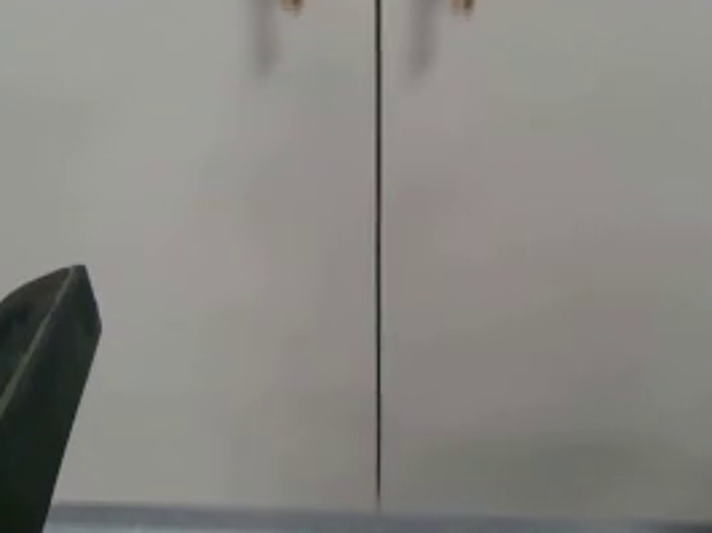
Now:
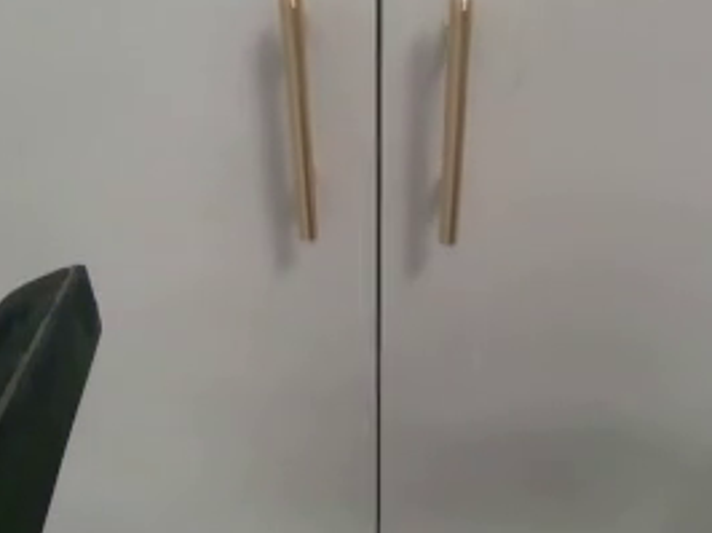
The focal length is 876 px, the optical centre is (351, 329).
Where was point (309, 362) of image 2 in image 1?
[296, 200]
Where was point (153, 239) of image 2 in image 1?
[108, 27]
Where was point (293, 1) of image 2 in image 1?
out of view
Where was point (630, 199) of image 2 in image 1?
out of view
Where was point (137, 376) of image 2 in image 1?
[96, 221]
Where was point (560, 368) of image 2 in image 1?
[591, 205]
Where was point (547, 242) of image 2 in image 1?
[580, 26]
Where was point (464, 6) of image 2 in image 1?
out of view
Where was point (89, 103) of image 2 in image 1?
out of view
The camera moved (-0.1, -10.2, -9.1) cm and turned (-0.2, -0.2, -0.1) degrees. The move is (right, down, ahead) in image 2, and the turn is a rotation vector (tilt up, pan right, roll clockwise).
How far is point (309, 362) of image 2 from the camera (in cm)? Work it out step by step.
Same point in image 1: (296, 200)
Lens distortion: small
Corrected for the turn = (296, 200) rotated by (0.2, 0.2, 0.1) degrees = (299, 197)
Parallax in y = 197 - 362 = -165 px
Pixels from centre = 197 - 329 = -132 px
Depth = (focal length * move down - pixels from centre * move ahead) / parallax = (876 * (-10.2) - (-132) * (-9.1)) / (-165) = (-8935.2 - 1201.2) / (-165) = -10136.4 / (-165) = 61.4 cm
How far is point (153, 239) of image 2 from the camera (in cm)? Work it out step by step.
Same point in image 1: (108, 27)
Lens distortion: small
Corrected for the turn = (108, 27) rotated by (0.2, 0.2, 0.1) degrees = (112, 23)
Parallax in y = 23 - 239 = -216 px
Pixels from centre = 23 - 329 = -306 px
Depth = (focal length * move down - pixels from centre * move ahead) / parallax = (876 * (-10.2) - (-306) * (-9.1)) / (-216) = (-8935.2 - 2784.6) / (-216) = -11719.8 / (-216) = 54.3 cm
